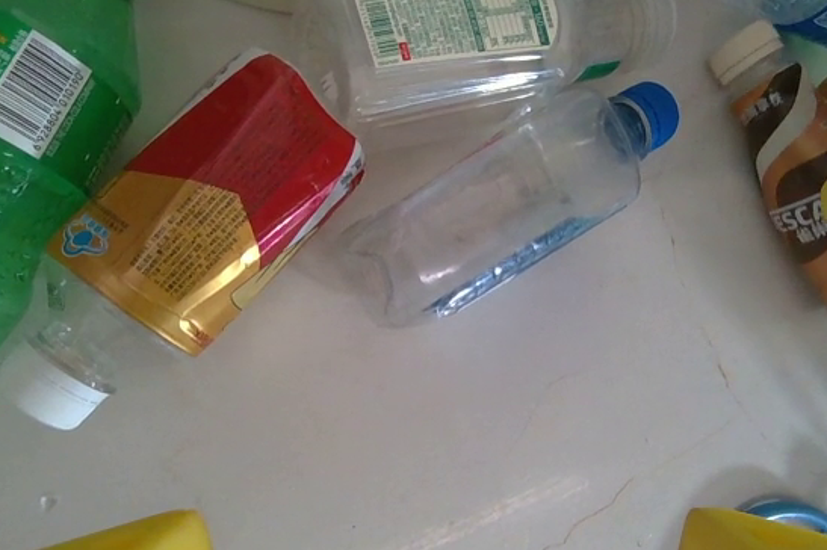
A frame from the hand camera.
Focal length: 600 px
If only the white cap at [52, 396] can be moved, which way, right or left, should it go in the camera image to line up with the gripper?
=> Right.
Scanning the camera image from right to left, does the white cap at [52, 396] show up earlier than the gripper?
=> No.
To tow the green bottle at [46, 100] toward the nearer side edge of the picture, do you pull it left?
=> Yes.
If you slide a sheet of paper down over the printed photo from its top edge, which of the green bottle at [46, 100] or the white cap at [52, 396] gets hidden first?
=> The green bottle.
